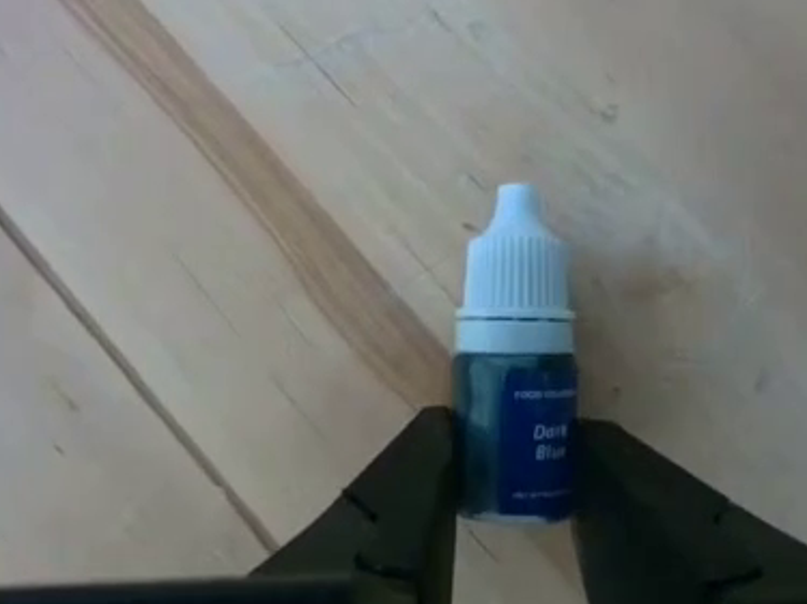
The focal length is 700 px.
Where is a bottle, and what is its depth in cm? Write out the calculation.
Position in the image: (517, 364)
Edge pixels: (515, 183), (515, 521)
Apparent size = 521 - 183 = 338 px
Actual size ≈ 4.9 cm
Distance = focal length * actual size / apparent size = 700 * 4.9 / 338 = 10.1 cm
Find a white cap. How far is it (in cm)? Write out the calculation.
Position in the image: (517, 317)
Edge pixels: (468, 268), (567, 268)
Apparent size = 567 - 468 = 99 px
Actual size ≈ 1.4 cm
Distance = focal length * actual size / apparent size = 700 * 1.4 / 99 = 9.9 cm
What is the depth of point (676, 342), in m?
0.111
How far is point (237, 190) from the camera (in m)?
0.120
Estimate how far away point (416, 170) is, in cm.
11.6
